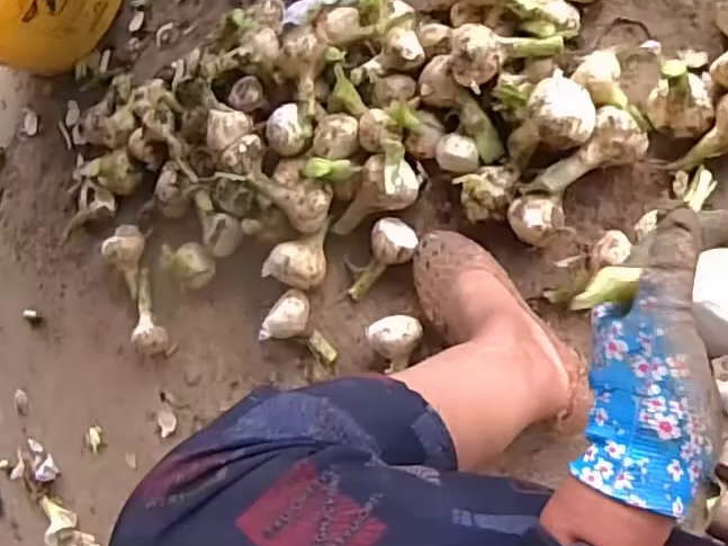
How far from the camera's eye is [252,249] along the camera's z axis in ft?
2.483

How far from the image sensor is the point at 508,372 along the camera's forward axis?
19.80 inches

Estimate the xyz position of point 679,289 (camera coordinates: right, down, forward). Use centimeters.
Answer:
(12.7, 0.5, 25.9)

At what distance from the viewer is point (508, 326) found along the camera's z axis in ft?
1.795

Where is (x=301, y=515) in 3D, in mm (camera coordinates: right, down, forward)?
(-32, 102, 292)

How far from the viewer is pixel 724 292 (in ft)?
0.902

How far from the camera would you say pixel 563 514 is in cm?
27.3

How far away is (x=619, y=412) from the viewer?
0.267 m

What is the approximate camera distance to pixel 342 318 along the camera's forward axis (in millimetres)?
732

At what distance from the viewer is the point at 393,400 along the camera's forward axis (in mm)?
396

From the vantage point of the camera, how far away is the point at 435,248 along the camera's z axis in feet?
2.142
